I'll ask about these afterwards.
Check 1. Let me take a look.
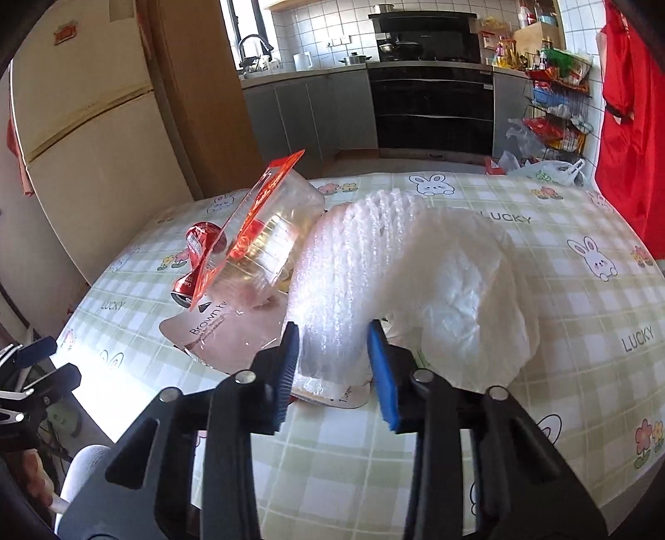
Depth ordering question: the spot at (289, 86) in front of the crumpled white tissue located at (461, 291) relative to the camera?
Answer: no
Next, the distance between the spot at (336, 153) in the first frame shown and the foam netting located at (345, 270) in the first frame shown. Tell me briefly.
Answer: Around 201.0cm.
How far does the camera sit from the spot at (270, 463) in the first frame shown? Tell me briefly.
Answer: Approximately 15.2cm.
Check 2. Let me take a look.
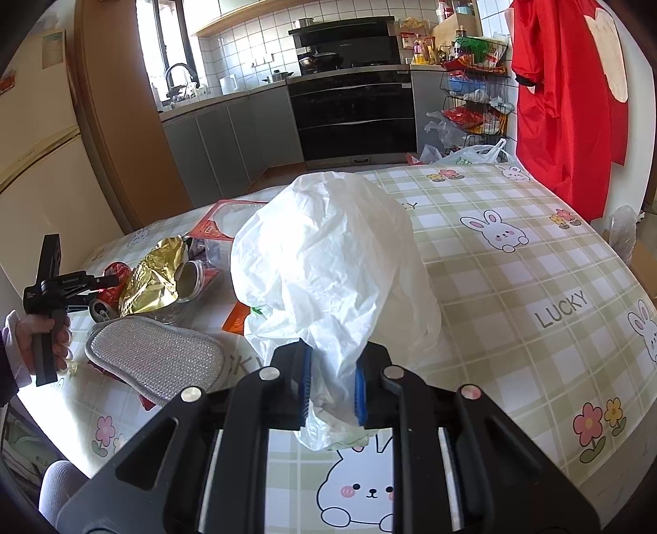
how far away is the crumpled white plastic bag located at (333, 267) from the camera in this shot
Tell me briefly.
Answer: 9.5cm, roughly.
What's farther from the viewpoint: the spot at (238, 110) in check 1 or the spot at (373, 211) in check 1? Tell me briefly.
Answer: Farther: the spot at (238, 110) in check 1
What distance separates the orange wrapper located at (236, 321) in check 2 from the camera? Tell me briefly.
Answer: Maybe 23.5cm.
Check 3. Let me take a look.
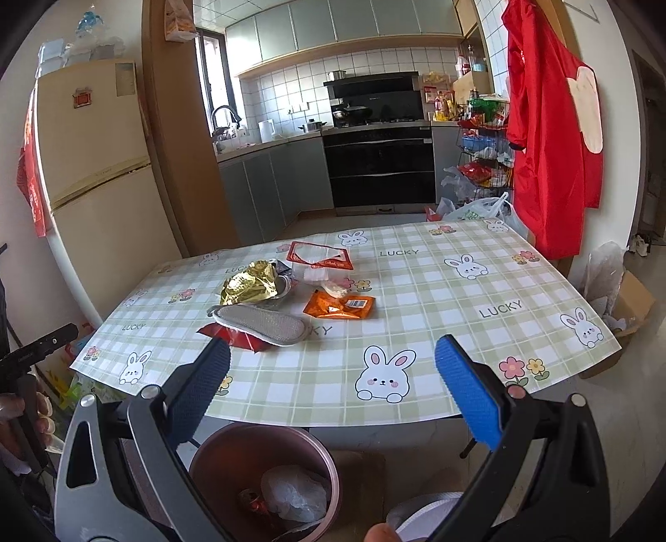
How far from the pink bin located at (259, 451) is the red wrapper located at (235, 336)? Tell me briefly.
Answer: Close to 25.0cm.
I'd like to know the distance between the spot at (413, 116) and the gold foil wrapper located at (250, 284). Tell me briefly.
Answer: Roughly 235.4cm.
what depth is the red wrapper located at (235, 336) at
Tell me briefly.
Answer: 39.8cm.
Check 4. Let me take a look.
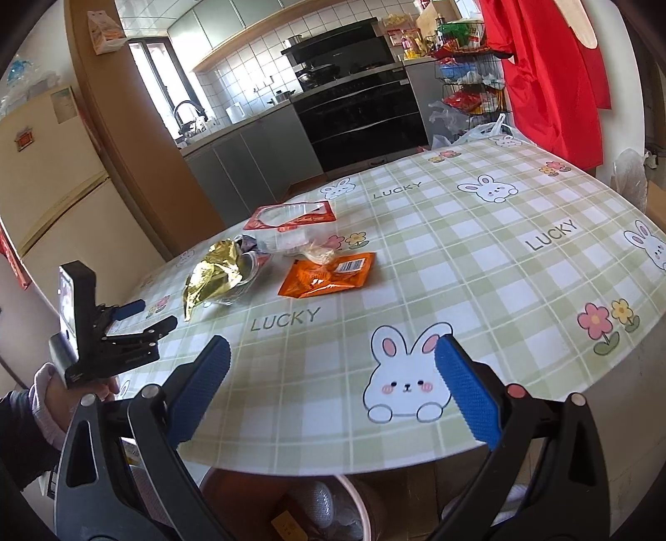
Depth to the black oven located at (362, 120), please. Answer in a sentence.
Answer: That's 175.8cm.
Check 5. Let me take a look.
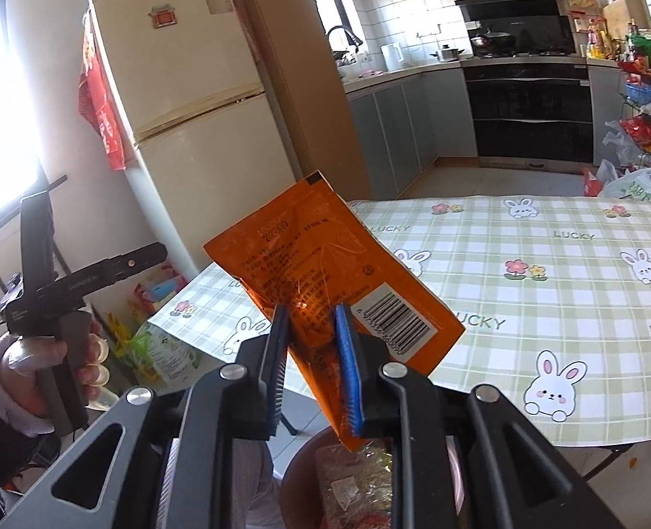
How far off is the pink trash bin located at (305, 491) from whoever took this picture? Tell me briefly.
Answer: About 39.0cm.
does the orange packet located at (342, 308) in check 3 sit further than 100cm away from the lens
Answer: no
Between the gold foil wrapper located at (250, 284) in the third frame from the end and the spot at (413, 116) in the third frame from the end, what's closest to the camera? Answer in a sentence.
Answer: Pretty sure it's the gold foil wrapper located at (250, 284) in the third frame from the end.
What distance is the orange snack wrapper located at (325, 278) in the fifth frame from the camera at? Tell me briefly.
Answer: Around 13.7cm.
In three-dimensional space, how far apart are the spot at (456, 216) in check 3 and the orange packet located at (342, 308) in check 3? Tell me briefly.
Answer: Roughly 117.0cm.
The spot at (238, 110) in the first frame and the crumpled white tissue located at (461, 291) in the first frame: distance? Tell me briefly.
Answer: Around 102.8cm.
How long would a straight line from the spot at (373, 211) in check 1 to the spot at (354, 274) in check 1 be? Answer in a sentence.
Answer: I get 3.8cm.
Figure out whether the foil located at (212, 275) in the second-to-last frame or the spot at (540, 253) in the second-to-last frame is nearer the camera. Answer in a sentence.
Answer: The spot at (540, 253) in the second-to-last frame is nearer.
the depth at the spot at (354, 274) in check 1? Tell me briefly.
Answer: 12.8cm.
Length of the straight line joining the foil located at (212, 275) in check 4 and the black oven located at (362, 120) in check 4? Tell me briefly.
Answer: About 186.6cm apart.
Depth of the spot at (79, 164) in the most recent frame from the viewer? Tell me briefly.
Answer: About 95.0cm from the camera.
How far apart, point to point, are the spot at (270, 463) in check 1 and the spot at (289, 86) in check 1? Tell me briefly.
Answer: Estimated: 160.2cm.
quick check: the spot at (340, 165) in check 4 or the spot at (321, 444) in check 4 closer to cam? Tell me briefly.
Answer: Looks like the spot at (321, 444) in check 4.
